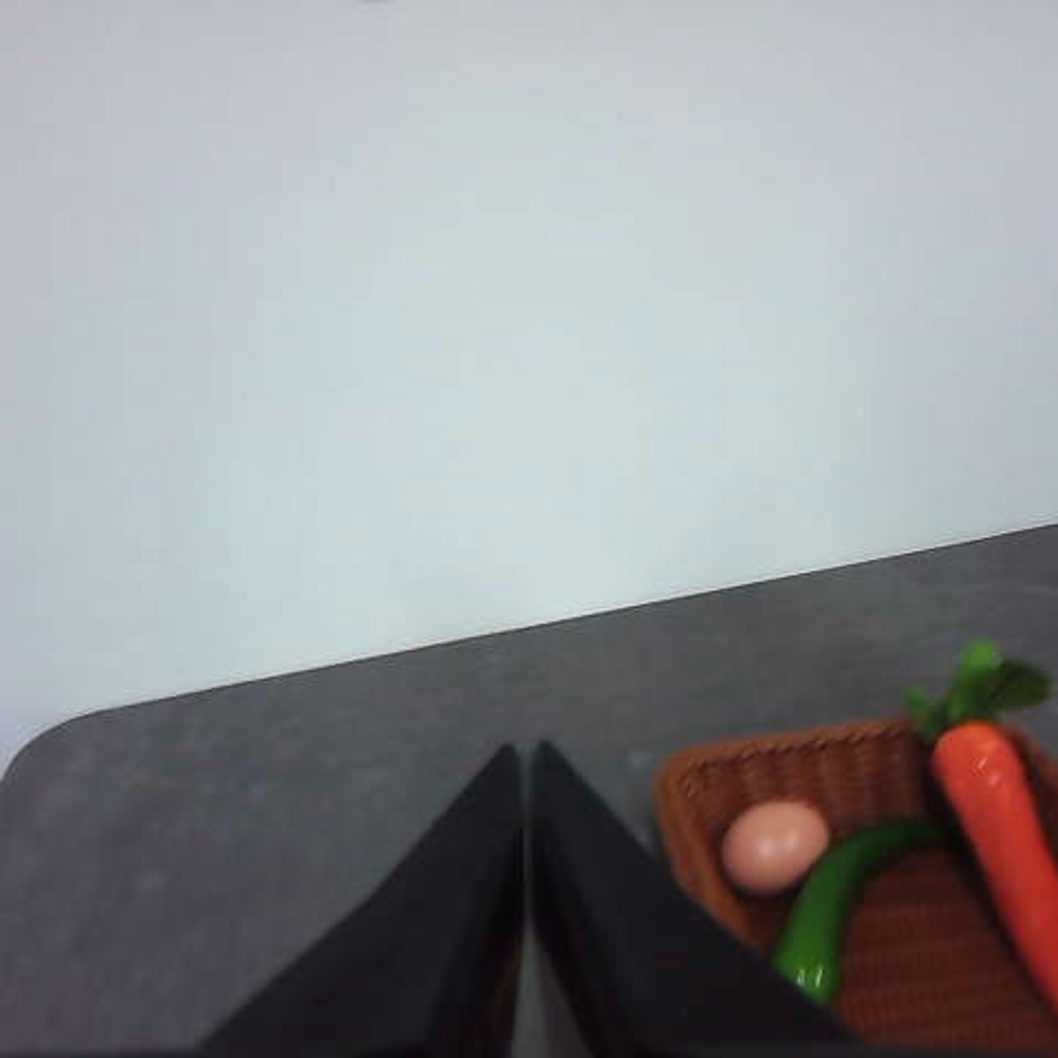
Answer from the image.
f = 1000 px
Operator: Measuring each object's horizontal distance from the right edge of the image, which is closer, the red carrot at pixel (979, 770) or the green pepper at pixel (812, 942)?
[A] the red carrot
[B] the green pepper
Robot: [A] the red carrot
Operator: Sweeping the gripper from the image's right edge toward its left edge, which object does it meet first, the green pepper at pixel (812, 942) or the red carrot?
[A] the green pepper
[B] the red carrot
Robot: [B] the red carrot
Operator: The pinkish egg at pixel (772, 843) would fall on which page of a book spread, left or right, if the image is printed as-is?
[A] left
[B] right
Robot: [B] right
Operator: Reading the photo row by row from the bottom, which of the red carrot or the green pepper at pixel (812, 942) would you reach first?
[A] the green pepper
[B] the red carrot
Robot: [A] the green pepper
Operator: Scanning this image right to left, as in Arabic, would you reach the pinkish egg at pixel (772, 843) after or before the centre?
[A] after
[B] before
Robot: [B] before
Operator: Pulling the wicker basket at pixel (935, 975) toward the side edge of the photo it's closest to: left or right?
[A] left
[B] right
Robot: [B] right
